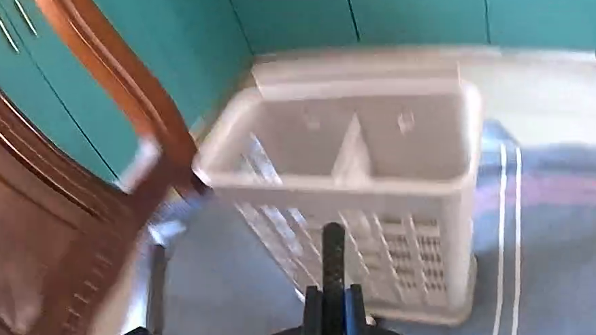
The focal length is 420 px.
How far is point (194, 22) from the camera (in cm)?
118.8
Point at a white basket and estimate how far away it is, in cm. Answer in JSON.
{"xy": [381, 157], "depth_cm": 25.5}
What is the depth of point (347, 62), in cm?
137.4
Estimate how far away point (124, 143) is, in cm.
101.2
